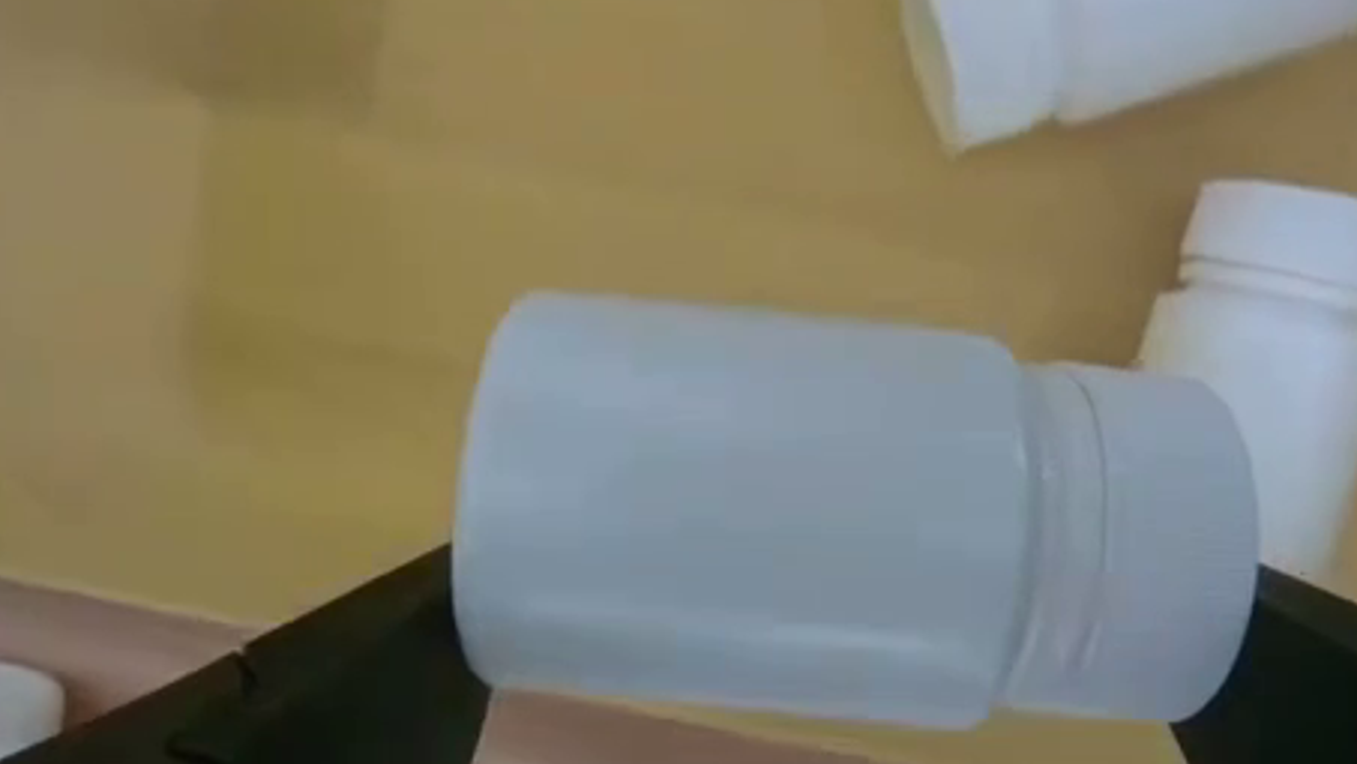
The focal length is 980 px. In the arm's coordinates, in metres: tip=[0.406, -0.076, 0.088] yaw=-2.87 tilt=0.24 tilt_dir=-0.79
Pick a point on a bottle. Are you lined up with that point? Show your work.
Bottle: pixel (816, 516)
Going straight down, the gripper lands at: (824, 566)
Offset right in the image ≈ -0.001 m
Offset up in the image ≈ 0.013 m
Image right, in the arm's axes = (cos(yaw), sin(yaw)) = (cos(-2.87), sin(-2.87)) = (-0.963, -0.268)
Image up, in the arm's axes = (-sin(yaw), cos(yaw)) = (0.268, -0.963)
Move = offset right × image right + offset up × image up = -0.001 × (-0.963, -0.268) + 0.013 × (0.268, -0.963) = (0.004, -0.012) m
New position = tip + move = (0.406, -0.076) + (0.004, -0.012) = (0.410, -0.088) m
Distance to move = √(0.004² + (-0.012)²) = 0.013 m
Lined up (within 0.02 m)? 0.013 < 0.02, so yes
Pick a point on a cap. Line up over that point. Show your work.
Cap: pixel (981, 7)
Going straight down, the gripper lands at: (824, 566)
Offset right in the image ≈ 0.022 m
Offset up in the image ≈ 0.073 m
Image right, in the arm's axes = (cos(yaw), sin(yaw)) = (cos(-2.87), sin(-2.87)) = (-0.963, -0.268)
Image up, in the arm's axes = (-sin(yaw), cos(yaw)) = (0.268, -0.963)
Move = offset right × image right + offset up × image up = 0.022 × (-0.963, -0.268) + 0.073 × (0.268, -0.963) = (-0.002, -0.076) m
New position = tip + move = (0.406, -0.076) + (-0.002, -0.076) = (0.404, -0.152) m
Distance to move = √((-0.002)² + (-0.076)²) = 0.076 m
Lined up before moving (within 0.02 m)? 0.076 ≥ 0.02, so no
